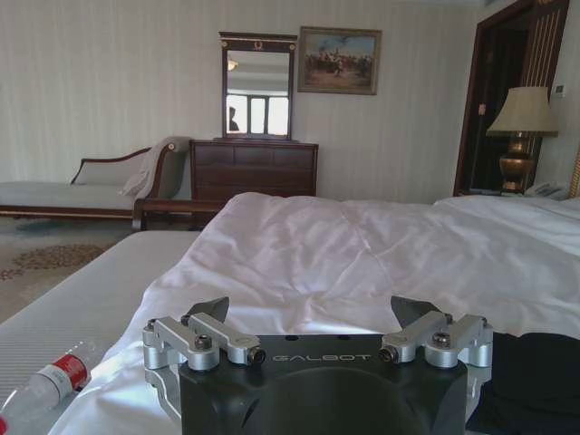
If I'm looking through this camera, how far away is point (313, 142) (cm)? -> Roughly 370.8 cm
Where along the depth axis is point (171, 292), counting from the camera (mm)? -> Roughly 610 mm
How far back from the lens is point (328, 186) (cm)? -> Roughly 381.8 cm
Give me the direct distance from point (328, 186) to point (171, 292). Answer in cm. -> Roughly 330.1 cm
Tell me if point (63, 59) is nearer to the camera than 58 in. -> No
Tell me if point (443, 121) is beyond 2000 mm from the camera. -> Yes
